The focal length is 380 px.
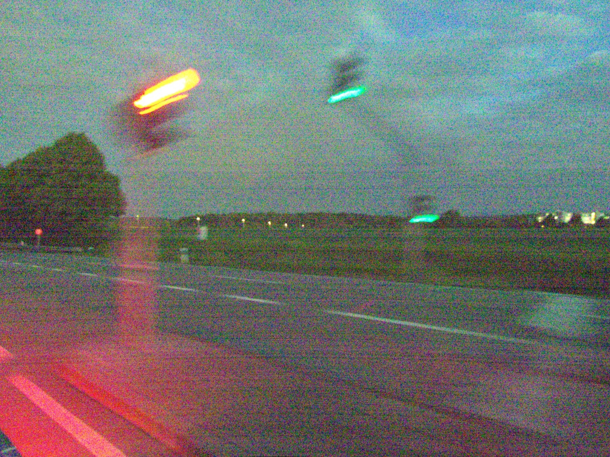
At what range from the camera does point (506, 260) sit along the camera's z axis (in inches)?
666

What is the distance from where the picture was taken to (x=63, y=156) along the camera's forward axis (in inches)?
1531

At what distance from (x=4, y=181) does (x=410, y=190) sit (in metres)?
57.4

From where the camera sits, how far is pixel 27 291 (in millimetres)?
9163

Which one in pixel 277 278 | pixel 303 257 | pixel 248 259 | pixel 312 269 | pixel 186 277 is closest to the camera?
pixel 186 277

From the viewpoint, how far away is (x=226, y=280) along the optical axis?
13.2 meters

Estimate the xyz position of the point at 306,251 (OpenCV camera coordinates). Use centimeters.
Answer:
(6, 144, 2404)

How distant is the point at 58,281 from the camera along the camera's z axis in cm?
1176

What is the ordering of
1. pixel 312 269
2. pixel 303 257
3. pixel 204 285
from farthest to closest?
pixel 303 257
pixel 312 269
pixel 204 285

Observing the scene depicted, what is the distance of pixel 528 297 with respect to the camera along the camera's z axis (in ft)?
36.5

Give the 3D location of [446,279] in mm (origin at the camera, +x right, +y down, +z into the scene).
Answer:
(5200, 1827, 14468)

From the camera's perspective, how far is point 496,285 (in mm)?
13976

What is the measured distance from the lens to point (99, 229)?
40.9m

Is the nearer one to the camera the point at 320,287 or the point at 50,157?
the point at 320,287

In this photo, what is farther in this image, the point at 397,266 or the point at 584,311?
the point at 397,266

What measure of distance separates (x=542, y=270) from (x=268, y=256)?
1449cm

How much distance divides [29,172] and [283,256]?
3650 cm

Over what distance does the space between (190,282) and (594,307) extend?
10.8m

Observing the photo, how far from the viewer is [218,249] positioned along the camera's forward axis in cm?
2781

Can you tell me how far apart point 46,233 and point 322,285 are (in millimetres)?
51706

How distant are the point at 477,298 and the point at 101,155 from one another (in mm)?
46820

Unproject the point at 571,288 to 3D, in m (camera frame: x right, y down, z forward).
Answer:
(9.58, 2.12, 14.43)

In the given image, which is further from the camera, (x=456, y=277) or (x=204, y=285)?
(x=456, y=277)
